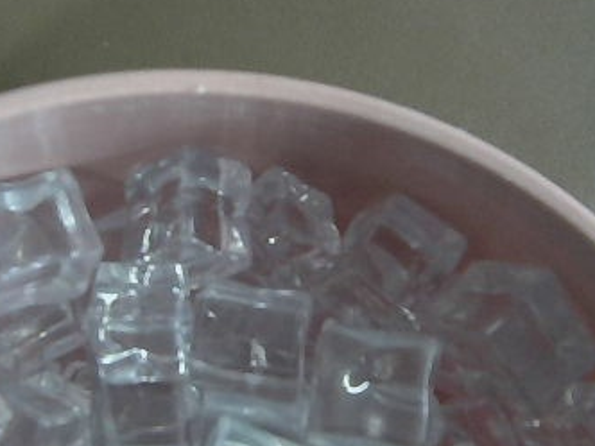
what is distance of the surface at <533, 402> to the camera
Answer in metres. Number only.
0.17

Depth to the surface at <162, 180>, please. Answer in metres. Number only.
0.17

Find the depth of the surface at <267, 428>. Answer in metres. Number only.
0.17

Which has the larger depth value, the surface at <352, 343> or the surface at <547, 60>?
surface at <547, 60>

